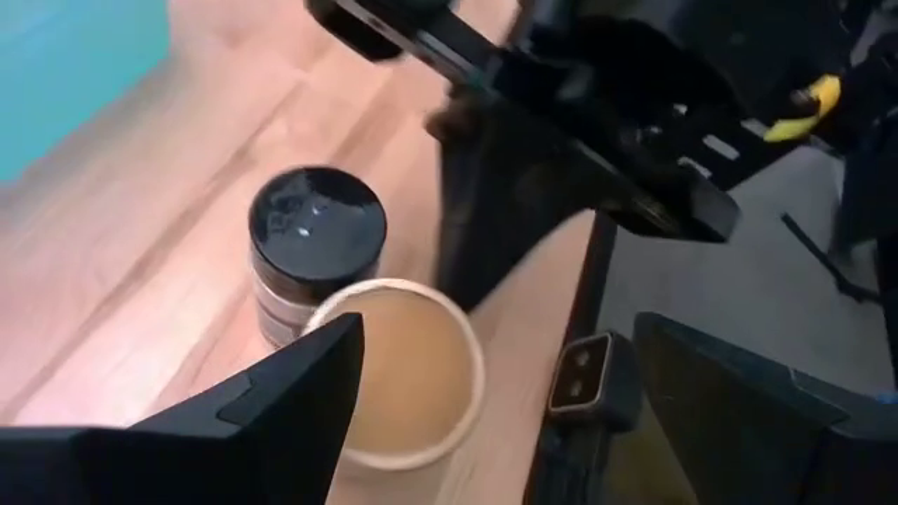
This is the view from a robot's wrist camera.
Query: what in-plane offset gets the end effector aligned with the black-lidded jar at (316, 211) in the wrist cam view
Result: left 5.5 cm, then up 1.8 cm
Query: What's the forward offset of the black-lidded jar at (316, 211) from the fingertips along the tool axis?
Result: around 4.9 cm
